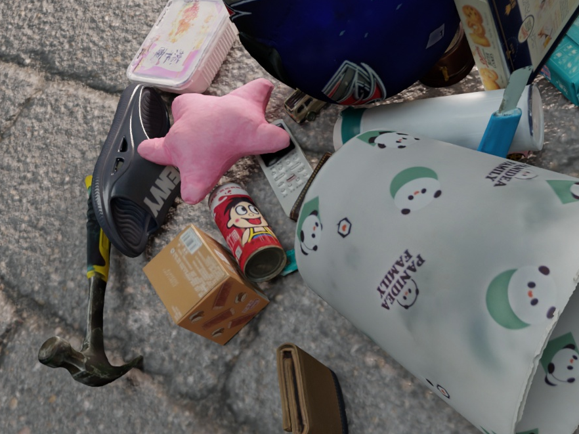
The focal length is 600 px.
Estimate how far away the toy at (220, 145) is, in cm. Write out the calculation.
Opposite edges: (148, 160), (272, 82)
Real span across the line of sight ≈ 19.0 cm
Apparent span = sqrt((272 - 148)^2 + (160 - 82)^2) = 146 px
Depth = focal length * real span / apparent span = 600 * 19.0 / 146 = 78.1 cm
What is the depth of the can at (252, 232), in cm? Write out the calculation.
Opposite edges: (219, 185), (273, 278)
Real span across the line of sight ≈ 12.9 cm
Apparent span = sqrt((273 - 219)^2 + (278 - 185)^2) = 108 px
Depth = focal length * real span / apparent span = 600 * 12.9 / 108 = 71.7 cm
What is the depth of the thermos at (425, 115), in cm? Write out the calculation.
Opposite edges: (332, 138), (543, 116)
Real span across the line of sight ≈ 22.8 cm
Apparent span = sqrt((543 - 332)^2 + (138 - 116)^2) = 212 px
Depth = focal length * real span / apparent span = 600 * 22.8 / 212 = 64.5 cm
